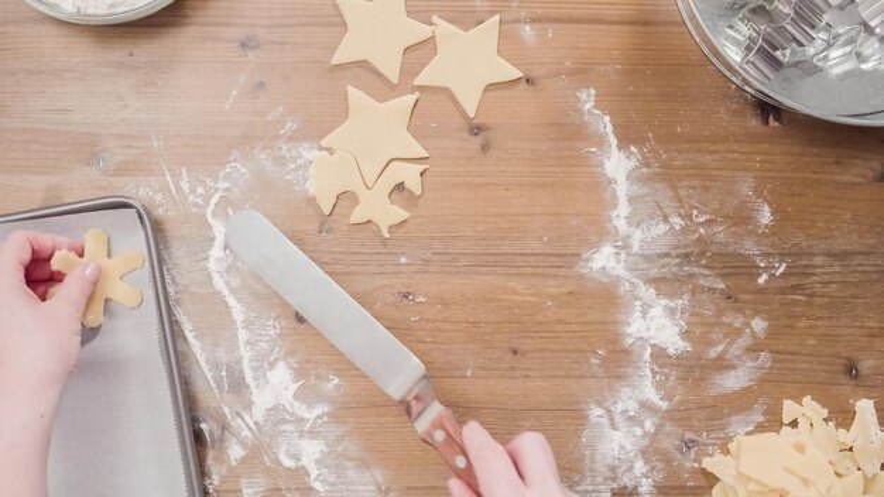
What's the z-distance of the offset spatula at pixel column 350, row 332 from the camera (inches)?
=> 36.8 in
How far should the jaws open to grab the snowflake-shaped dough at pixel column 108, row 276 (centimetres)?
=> 6.4 cm
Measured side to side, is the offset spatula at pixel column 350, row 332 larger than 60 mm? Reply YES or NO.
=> NO
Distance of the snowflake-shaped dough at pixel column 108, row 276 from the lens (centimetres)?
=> 95.0 cm
